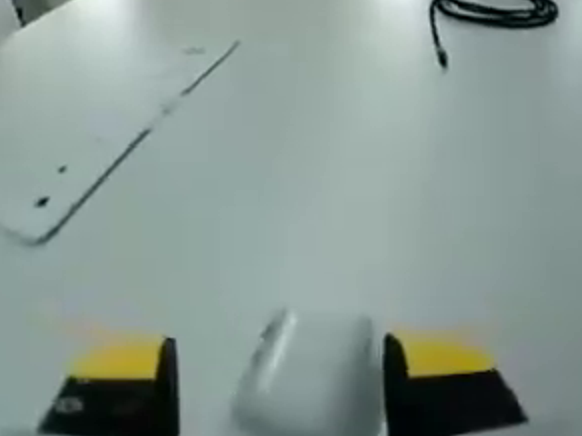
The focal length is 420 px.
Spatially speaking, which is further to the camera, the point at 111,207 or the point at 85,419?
the point at 111,207

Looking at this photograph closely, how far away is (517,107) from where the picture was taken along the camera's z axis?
260 millimetres

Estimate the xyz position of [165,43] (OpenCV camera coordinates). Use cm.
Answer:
(-14.7, -19.9, 44.2)

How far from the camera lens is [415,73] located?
311 millimetres

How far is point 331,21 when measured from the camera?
1.368 ft

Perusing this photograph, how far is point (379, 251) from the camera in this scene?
19.9 cm

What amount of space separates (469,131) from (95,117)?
12.01 inches

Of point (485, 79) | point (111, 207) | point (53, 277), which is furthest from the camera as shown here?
point (485, 79)

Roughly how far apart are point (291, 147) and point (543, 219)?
159mm

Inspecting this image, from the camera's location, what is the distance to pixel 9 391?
0.160 metres

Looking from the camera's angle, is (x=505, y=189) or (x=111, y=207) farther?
(x=111, y=207)

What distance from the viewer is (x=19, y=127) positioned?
0.355 meters

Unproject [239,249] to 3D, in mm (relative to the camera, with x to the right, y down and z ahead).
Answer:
(-26, 16, 212)

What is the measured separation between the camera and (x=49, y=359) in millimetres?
174

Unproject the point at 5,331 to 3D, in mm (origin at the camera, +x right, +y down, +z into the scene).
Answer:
(-152, 69, 185)

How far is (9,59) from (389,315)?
0.702m

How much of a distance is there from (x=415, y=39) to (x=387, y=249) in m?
0.250

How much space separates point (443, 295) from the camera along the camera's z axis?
0.175 metres

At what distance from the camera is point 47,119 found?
353 millimetres

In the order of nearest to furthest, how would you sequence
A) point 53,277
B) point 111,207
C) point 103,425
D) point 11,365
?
point 103,425 < point 11,365 < point 53,277 < point 111,207

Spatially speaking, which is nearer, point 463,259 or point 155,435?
point 155,435

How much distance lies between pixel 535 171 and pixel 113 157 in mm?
283

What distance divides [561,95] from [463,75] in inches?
3.26
